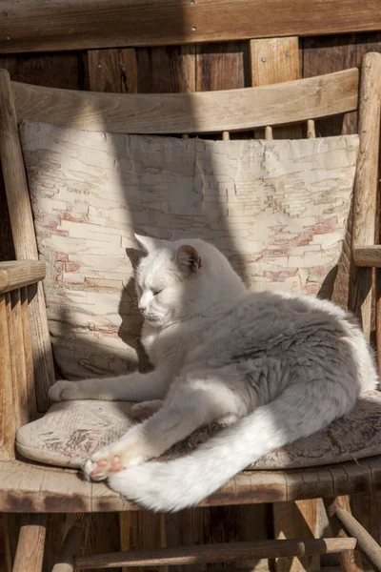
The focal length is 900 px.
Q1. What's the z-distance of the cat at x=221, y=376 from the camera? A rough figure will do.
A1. 3 ft

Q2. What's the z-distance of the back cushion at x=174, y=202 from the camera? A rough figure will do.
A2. 4 ft

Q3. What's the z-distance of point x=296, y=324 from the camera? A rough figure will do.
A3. 4 ft

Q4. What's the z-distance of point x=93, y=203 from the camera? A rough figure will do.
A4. 4 ft

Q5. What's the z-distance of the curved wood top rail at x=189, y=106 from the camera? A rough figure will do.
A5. 4 ft

